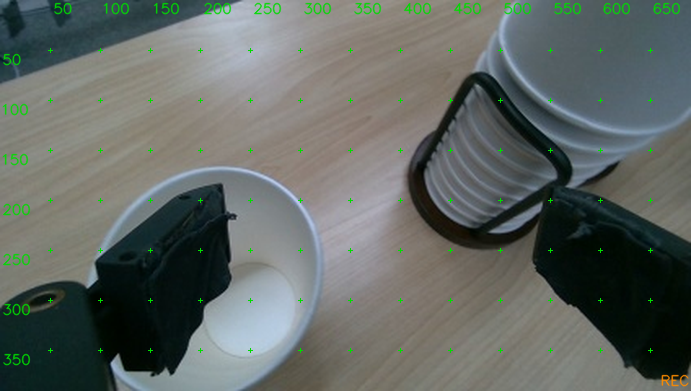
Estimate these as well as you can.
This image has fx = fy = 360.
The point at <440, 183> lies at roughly 25 centimeters from the camera.
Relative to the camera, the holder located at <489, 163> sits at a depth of 19 centimeters.
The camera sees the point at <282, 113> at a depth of 30 centimeters.
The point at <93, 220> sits 25 centimeters from the camera.
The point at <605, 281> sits 7 centimeters from the camera.
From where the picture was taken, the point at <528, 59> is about 15 centimeters away.
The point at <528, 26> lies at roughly 15 centimeters from the camera.
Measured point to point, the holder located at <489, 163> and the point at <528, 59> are 6 centimeters apart.
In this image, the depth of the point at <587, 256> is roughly 7 centimeters.
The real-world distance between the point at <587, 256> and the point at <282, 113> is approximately 27 centimeters.
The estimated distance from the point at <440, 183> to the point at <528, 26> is 12 centimeters.
